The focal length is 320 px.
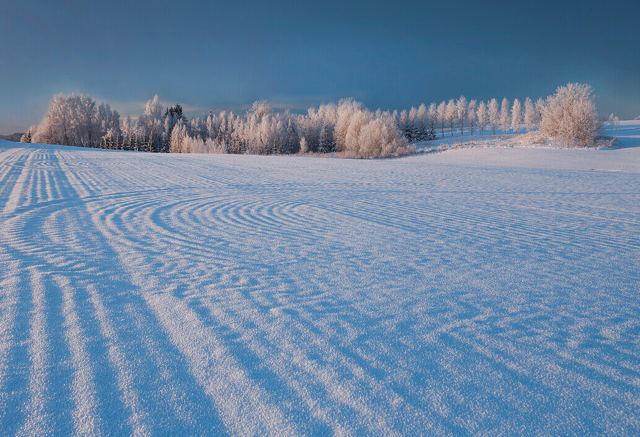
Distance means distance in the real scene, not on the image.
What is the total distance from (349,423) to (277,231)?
3.09 m

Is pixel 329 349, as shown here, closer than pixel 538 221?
Yes

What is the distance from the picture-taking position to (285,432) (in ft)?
4.30

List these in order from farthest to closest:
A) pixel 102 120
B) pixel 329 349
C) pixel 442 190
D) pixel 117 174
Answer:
1. pixel 102 120
2. pixel 117 174
3. pixel 442 190
4. pixel 329 349

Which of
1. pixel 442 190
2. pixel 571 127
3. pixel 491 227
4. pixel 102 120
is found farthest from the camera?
pixel 102 120

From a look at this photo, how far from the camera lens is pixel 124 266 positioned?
2959 millimetres

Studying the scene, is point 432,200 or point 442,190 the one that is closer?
point 432,200

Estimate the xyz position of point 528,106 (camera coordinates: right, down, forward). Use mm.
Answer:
(46575, -25187, 71740)

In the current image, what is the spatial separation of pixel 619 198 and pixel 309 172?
9259 millimetres

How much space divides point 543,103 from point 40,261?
8308cm

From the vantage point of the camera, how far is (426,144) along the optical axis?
53674 millimetres

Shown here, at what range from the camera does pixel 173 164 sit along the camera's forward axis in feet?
52.6

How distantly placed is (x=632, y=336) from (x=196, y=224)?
4559 millimetres

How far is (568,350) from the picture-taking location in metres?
1.85

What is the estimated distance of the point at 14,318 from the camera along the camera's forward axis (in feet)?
6.78

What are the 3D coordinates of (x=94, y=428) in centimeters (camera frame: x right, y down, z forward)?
(-93, 86, 131)

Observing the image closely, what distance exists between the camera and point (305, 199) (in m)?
6.72

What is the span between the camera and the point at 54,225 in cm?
432

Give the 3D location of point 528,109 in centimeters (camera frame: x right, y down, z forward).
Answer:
(4588, -2413, 7068)

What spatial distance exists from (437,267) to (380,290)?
0.82 m

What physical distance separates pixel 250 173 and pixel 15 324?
1064 cm

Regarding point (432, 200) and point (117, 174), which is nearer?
point (432, 200)

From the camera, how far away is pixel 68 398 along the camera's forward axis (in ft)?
4.72
